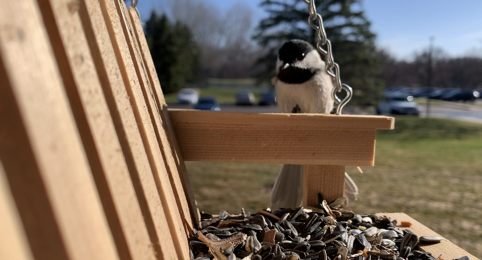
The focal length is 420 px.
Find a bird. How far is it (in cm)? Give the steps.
Location: (300, 98)
Edge pixels: (296, 207), (302, 41)
Apparent size = √((302 − 296)² + (207 − 41)²) = 166 px
Physical size ≈ 12.8 cm
Depth = focal length × physical size ÷ apparent size = 420 × 12.8 ÷ 166 = 32.4 cm
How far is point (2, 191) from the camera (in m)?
0.135
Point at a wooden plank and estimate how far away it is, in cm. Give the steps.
Location: (283, 120)
Edge pixels: (171, 116), (393, 123)
Apparent size = √((393 − 171)² + (123 − 116)²) = 222 px
Physical size ≈ 13.2 cm
Depth = focal length × physical size ÷ apparent size = 420 × 13.2 ÷ 222 = 25.0 cm
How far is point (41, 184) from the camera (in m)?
0.137
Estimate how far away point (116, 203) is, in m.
0.156
